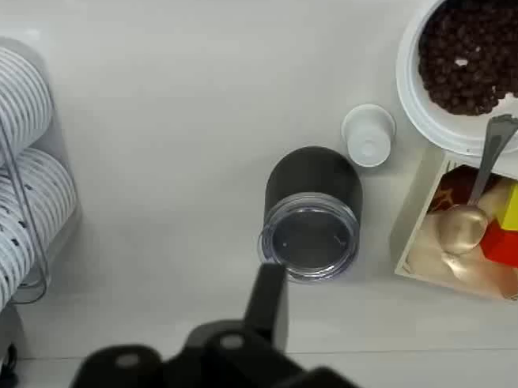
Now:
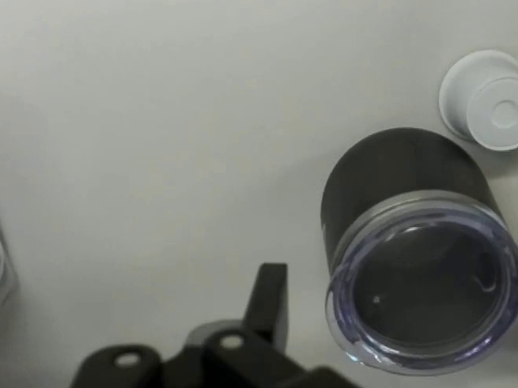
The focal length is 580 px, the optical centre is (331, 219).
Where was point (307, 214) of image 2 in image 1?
[261, 188]
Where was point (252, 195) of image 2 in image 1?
[229, 175]
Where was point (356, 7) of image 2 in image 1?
[294, 74]
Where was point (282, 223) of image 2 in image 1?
[246, 192]
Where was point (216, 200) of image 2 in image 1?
[206, 176]
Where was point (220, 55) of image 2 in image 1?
[213, 94]
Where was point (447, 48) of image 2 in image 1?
[347, 101]
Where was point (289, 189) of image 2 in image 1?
[251, 173]
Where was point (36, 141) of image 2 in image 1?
[101, 134]
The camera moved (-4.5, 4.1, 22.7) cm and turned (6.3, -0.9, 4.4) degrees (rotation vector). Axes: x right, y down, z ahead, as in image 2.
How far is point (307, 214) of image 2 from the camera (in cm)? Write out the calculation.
Same point in image 1: (261, 188)
Lens distortion: small
With the camera's turn undone = (261, 188) rotated by (-6.3, 0.9, -4.4) degrees = (270, 257)
Parallax in y = 257 - 214 = 43 px
Pixels from centre = 257 - 219 = 38 px
Depth = (focal length * move down - pixels from centre * move ahead) / parallax = (580 * 4.1 - 38 * 22.7) / 43 = (2378 - 862.6) / 43 = 1515.4 / 43 = 35.2 cm
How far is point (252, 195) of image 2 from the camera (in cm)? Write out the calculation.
Same point in image 1: (229, 175)
Lens distortion: small
With the camera's turn undone = (229, 175) rotated by (-6.3, 0.9, -4.4) degrees = (238, 246)
Parallax in y = 246 - 195 = 51 px
Pixels from centre = 246 - 219 = 27 px
Depth = (focal length * move down - pixels from centre * move ahead) / parallax = (580 * 4.1 - 27 * 22.7) / 51 = (2378 - 612.9) / 51 = 1765.1 / 51 = 34.6 cm
